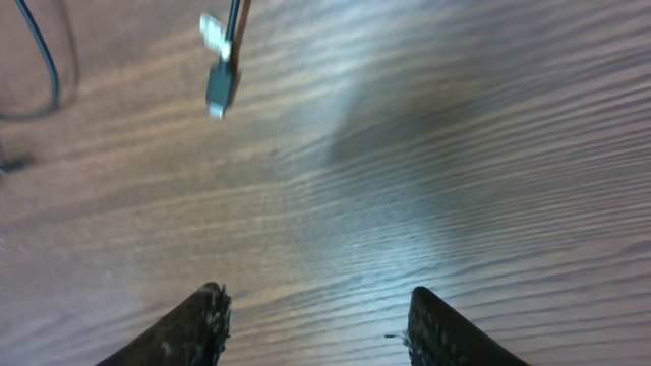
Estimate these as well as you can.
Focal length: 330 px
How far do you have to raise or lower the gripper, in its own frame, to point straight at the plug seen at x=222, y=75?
up by 5.1 cm
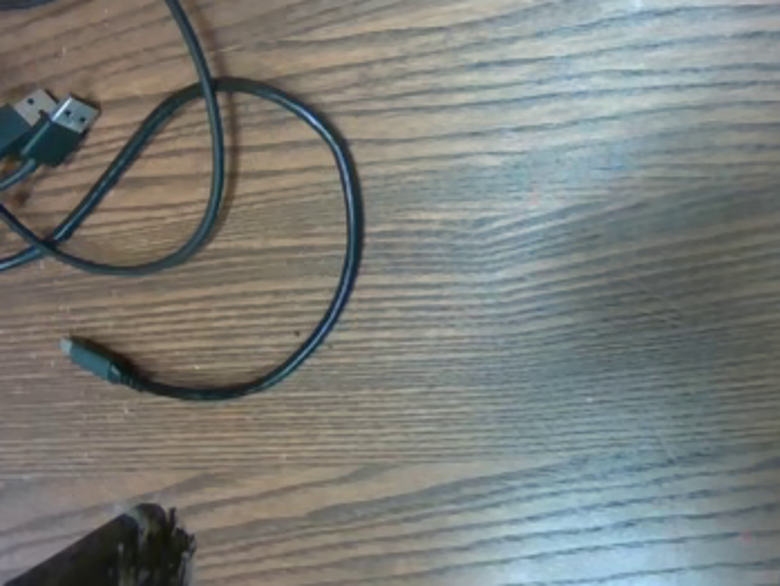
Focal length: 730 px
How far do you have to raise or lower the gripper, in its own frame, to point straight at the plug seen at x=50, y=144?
up by 0.5 cm
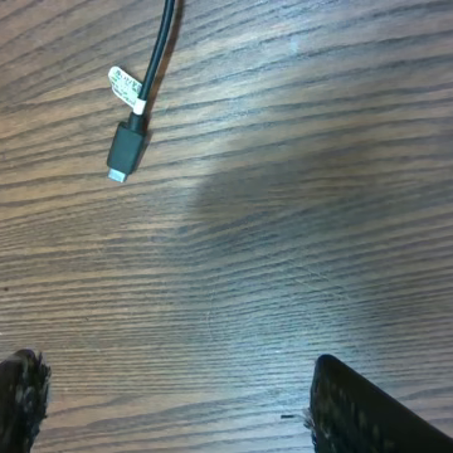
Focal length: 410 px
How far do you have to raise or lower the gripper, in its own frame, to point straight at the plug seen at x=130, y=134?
up by 3.5 cm
